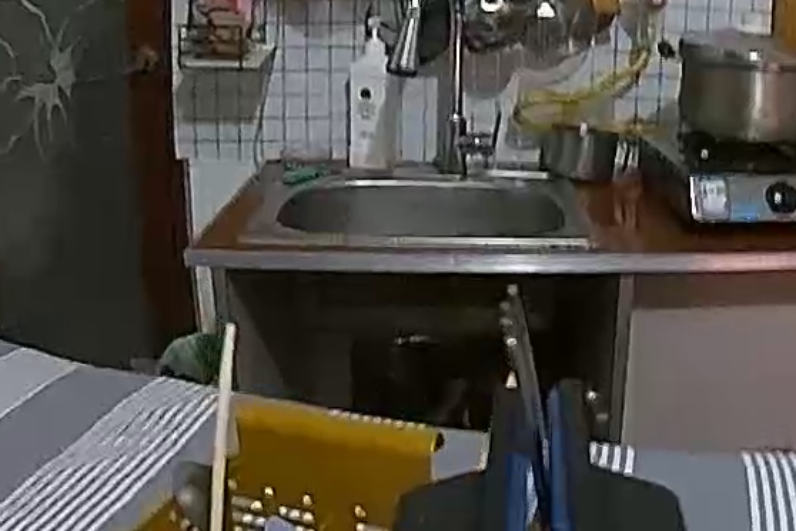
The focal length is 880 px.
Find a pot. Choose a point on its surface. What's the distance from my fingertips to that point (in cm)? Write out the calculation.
Where the fingertips would meet: pixel (536, 425), depth ≈ 12.9 cm
Pot: pixel (745, 89), depth ≈ 138.4 cm
Ahead = object depth - fingertip depth = 138.4 - 12.9 = 125.5 cm
Right of the fingertips ≈ 34.8 cm
Down from the fingertips ≈ -18.8 cm
Total distance = √(ahead² + right² + down²) = √(125.5² + 34.8² + (-18.8)²) = 131.6 cm
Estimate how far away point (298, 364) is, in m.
1.343
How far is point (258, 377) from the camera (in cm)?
130.2
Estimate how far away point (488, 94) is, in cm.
168.7
